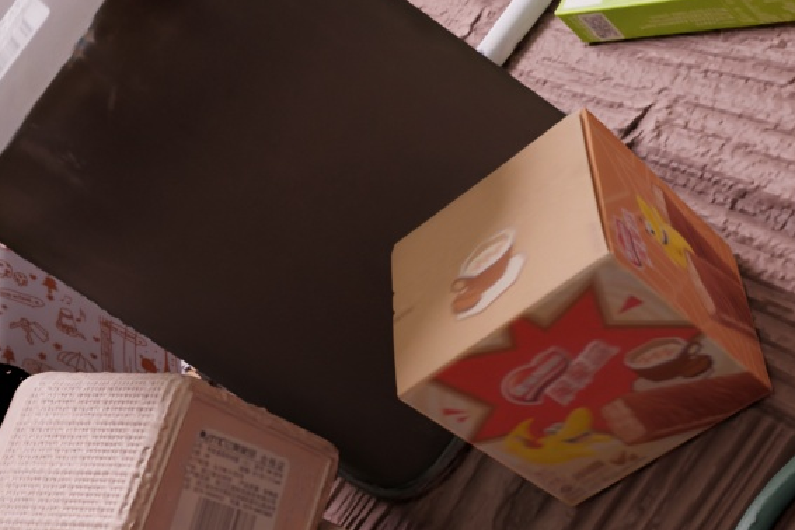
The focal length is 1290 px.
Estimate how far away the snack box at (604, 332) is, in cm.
45.7
